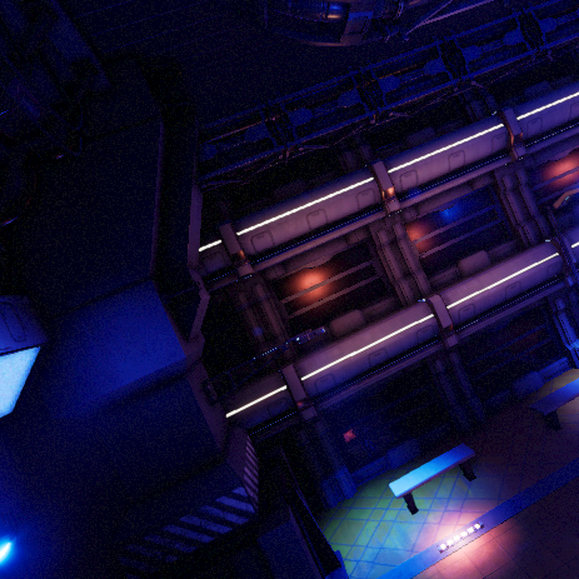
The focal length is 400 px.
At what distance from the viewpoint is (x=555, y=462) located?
994cm

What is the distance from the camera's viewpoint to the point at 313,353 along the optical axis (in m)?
12.5

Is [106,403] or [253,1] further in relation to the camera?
[106,403]

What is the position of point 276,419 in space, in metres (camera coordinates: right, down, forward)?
(-0.32, 3.92, 12.43)

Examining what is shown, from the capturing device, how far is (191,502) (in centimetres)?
847

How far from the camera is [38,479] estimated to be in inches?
318

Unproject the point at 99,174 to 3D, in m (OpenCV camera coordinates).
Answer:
(-3.78, -2.34, 8.35)

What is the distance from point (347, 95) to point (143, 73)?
466 cm

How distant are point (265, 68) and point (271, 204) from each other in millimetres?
3956

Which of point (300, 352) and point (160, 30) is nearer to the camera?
point (160, 30)

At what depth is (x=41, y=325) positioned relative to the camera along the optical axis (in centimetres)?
813

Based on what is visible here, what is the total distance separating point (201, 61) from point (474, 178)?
948 centimetres

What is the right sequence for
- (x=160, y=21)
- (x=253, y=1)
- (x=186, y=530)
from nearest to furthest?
(x=253, y=1)
(x=160, y=21)
(x=186, y=530)

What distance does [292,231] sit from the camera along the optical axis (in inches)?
479

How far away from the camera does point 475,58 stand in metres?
9.95

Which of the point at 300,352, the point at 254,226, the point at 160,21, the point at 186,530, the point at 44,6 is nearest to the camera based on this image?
the point at 44,6

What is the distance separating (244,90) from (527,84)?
10616 millimetres

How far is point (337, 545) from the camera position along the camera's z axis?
11.0m

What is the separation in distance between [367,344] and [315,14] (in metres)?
8.95

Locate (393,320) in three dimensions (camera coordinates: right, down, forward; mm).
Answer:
(3303, 962, 12380)

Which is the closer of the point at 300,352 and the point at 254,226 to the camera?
the point at 254,226

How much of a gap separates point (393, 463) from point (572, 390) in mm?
5912

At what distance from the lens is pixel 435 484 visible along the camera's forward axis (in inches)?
449
